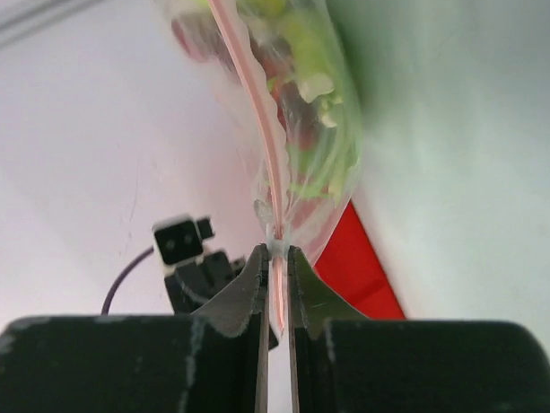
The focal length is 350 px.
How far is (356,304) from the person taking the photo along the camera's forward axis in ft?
1.362

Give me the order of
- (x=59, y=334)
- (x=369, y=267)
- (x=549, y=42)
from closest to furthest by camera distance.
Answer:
(x=59, y=334), (x=549, y=42), (x=369, y=267)

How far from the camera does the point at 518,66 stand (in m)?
0.133

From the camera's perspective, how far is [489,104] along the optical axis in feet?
0.509

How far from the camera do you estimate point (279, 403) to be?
31.24 inches

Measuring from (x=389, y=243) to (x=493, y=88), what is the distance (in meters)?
0.233

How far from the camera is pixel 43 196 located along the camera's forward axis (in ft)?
1.943

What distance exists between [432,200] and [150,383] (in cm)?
24.4

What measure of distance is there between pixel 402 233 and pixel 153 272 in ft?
1.646

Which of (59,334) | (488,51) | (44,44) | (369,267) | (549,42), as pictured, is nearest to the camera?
(59,334)

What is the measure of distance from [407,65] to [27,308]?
72.6 centimetres

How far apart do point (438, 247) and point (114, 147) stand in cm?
53.7

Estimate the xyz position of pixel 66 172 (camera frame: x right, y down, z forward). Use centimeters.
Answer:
(-35.1, -5.7, 59.2)

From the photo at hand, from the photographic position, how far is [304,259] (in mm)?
126

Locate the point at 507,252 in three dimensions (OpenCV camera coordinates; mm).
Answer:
(132, 26, 195)

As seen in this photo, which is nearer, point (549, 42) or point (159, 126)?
point (549, 42)

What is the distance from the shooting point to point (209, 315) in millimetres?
78

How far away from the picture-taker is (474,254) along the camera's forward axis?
0.748 feet

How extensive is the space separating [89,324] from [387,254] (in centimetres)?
38.4

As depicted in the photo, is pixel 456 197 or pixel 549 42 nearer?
pixel 549 42

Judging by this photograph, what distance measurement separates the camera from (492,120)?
15.8 centimetres

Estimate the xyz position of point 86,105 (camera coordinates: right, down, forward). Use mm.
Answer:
(-309, -165, 576)

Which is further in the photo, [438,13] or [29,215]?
[29,215]
